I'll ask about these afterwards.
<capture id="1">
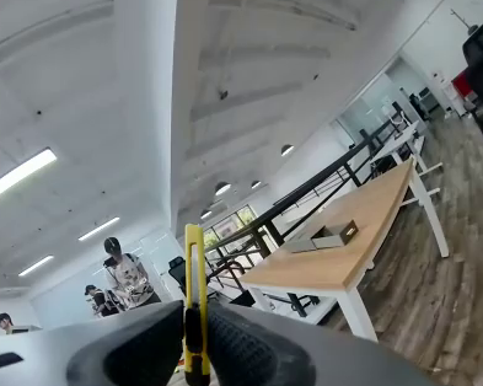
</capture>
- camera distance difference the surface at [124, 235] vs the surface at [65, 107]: 3.27m
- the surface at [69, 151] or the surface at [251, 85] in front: the surface at [69, 151]
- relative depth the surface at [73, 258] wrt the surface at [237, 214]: -4.50m
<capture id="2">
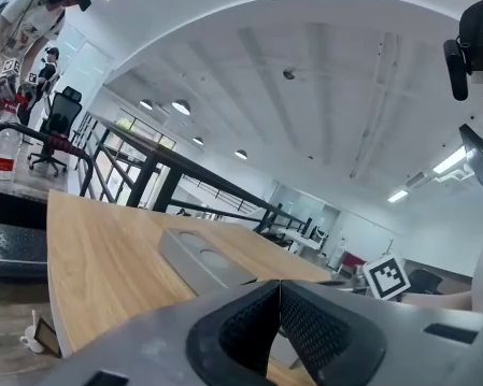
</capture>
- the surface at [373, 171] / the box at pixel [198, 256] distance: 5.50m
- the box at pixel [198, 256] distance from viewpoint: 0.36m
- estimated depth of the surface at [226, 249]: 0.68m
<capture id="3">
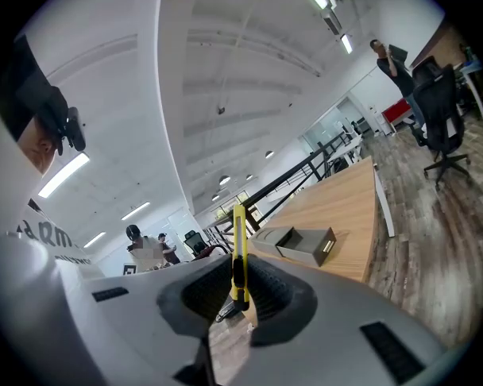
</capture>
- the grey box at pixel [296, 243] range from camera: 0.37m
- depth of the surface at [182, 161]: 1.89m
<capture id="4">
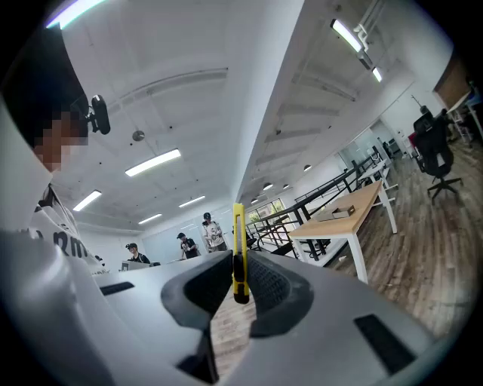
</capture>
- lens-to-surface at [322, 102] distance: 2.95m
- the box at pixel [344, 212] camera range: 0.74m
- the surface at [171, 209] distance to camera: 5.69m
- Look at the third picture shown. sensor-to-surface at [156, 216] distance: 4.83m
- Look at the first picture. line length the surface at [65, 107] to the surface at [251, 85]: 3.89m
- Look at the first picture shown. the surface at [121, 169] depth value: 3.82m
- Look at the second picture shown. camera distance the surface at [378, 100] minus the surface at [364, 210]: -2.62m
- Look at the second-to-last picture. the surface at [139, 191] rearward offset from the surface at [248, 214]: 2.80m
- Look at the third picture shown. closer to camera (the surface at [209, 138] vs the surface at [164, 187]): the surface at [209, 138]
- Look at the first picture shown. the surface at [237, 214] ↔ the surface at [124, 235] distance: 5.00m
